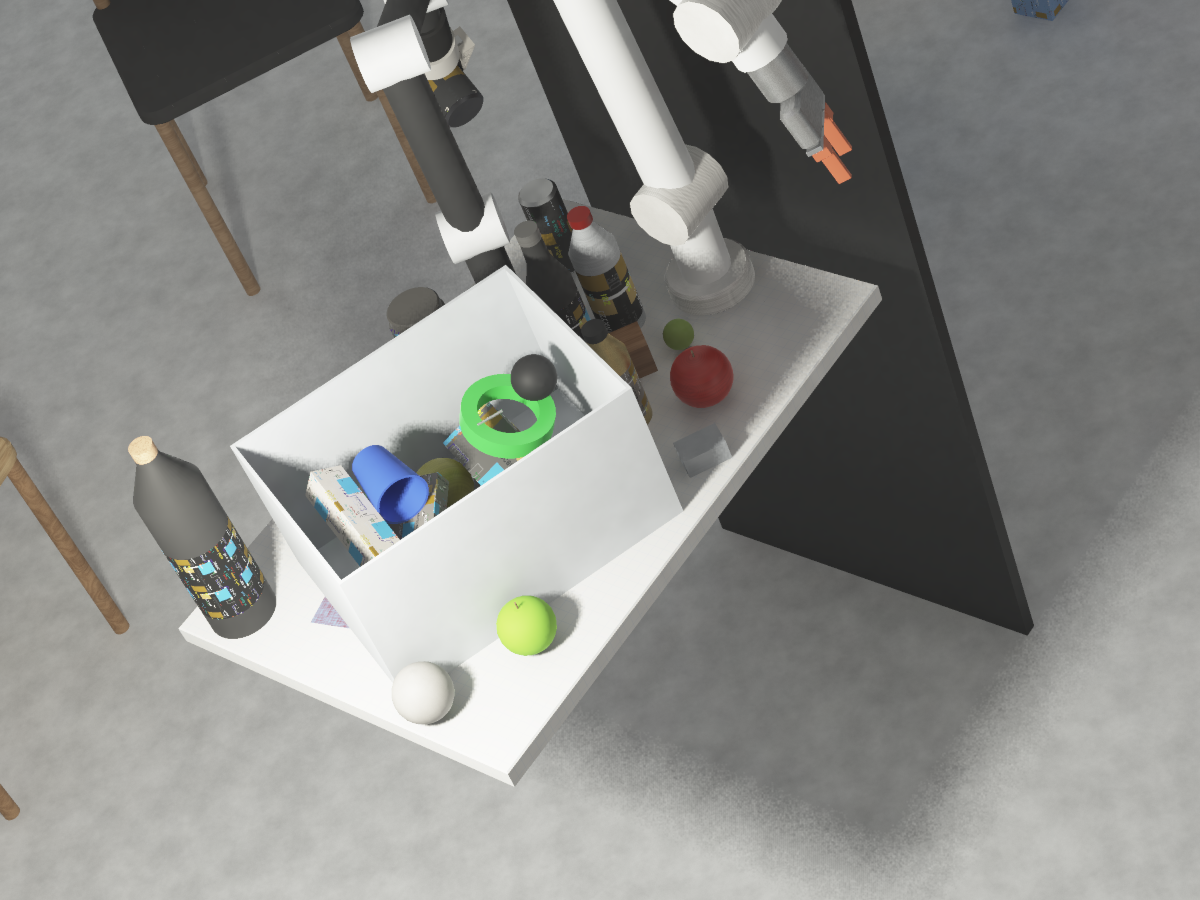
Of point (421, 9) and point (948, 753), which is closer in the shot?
point (421, 9)

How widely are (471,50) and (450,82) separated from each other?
0.174ft

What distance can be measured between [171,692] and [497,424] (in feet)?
4.36

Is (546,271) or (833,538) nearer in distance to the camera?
(546,271)

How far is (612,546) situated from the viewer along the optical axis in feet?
10.43

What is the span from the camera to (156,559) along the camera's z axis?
15.163ft

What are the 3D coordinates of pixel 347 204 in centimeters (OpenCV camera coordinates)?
(-48.2, -46.9, 512.3)

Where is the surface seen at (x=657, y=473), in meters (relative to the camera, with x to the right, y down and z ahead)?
(0.068, 0.028, 3.153)

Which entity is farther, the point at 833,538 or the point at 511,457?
the point at 833,538

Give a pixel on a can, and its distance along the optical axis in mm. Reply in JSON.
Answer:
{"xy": [548, 217], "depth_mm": 3481}

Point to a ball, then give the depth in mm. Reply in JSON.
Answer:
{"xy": [533, 377], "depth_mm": 3205}

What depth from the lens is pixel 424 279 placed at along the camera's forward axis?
4.91 meters

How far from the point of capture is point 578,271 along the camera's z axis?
132.74 inches

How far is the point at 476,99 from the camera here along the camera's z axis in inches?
146.35

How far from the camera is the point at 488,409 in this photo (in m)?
3.30

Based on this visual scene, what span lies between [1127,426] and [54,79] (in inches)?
102.96

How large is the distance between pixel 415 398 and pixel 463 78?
0.62m

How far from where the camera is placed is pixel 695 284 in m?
3.42

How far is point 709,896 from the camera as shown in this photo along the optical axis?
3.82 meters
